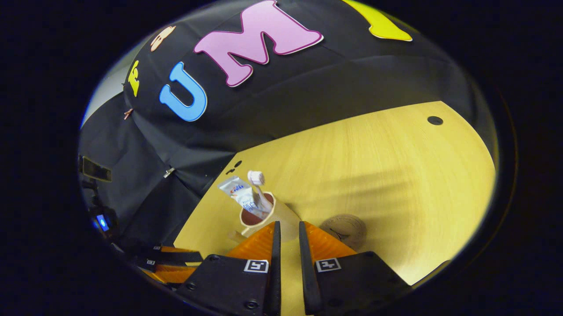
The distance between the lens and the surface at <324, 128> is 487 millimeters.
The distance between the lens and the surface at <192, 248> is 413 millimeters.
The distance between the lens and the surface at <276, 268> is 67 millimeters.
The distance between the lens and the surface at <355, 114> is 425 millimeters.
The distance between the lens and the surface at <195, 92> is 448 millimeters.
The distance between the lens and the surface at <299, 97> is 428 millimeters.
